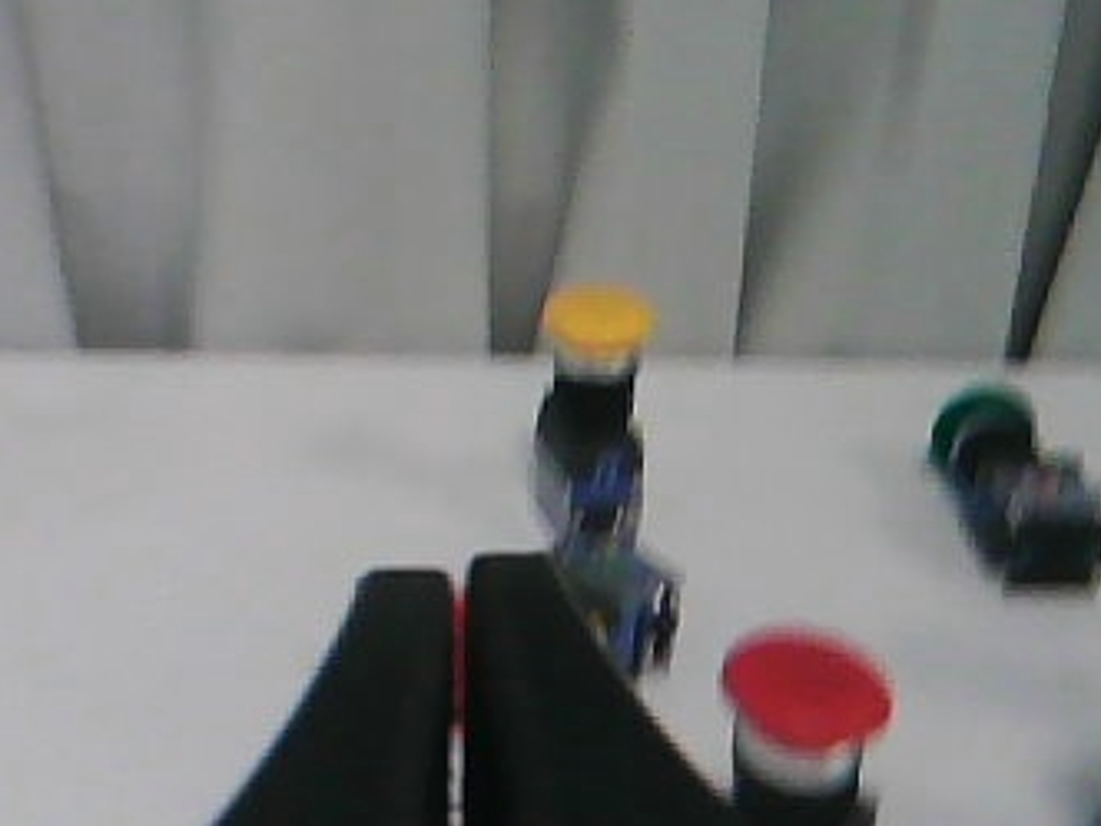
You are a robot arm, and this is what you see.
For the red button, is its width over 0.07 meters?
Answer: No
